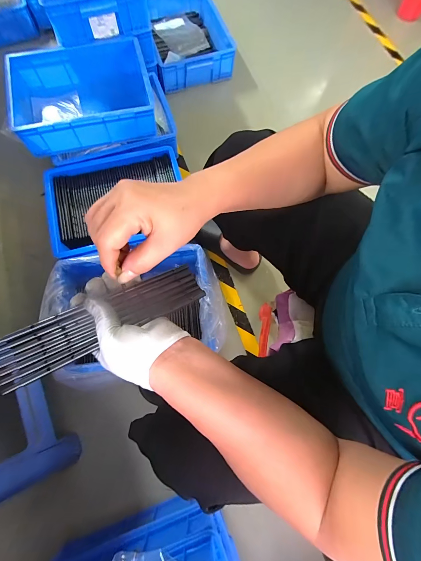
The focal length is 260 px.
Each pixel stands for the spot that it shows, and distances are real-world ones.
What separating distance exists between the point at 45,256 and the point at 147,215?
0.761 m

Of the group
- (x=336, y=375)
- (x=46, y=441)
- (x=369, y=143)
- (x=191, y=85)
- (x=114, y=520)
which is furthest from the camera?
(x=191, y=85)

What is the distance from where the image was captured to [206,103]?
1059mm

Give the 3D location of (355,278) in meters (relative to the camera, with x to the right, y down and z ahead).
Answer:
(0.139, -0.001, 0.251)

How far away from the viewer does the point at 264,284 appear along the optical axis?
82.6 cm

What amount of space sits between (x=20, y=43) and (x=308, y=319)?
1.708 meters

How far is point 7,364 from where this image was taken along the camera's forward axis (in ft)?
0.807

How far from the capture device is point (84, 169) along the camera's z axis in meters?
0.819

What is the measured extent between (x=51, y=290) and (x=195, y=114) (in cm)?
83.3

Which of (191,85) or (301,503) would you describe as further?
(191,85)

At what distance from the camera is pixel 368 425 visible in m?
0.320

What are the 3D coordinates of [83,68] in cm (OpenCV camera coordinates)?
(-43.3, -71.7, 88.0)

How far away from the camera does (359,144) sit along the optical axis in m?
0.264

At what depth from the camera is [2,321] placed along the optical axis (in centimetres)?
73.6

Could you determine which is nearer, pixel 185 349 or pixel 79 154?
pixel 185 349

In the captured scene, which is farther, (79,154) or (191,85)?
(191,85)

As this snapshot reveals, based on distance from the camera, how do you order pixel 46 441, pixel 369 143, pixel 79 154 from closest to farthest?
1. pixel 369 143
2. pixel 46 441
3. pixel 79 154

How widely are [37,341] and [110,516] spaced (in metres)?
0.647

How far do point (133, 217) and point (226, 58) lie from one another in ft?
3.792

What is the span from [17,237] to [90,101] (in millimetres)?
563

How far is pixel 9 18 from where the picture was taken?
3.717 ft

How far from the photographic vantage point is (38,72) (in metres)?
0.858

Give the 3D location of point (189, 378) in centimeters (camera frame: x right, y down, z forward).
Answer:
(-2.0, 9.1, 23.2)
